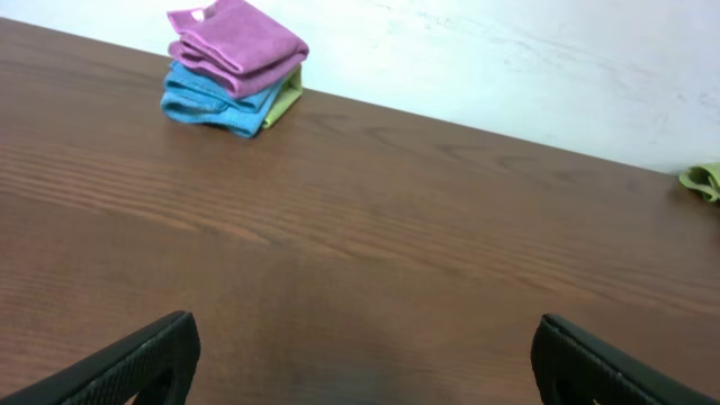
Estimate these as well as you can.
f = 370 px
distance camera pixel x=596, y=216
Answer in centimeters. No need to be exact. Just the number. 49
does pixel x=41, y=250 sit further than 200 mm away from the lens yep
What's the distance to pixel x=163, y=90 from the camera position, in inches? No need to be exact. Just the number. 19
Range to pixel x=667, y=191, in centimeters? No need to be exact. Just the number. 62
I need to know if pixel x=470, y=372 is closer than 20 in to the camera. yep
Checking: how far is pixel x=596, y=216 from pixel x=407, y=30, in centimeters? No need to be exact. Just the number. 38
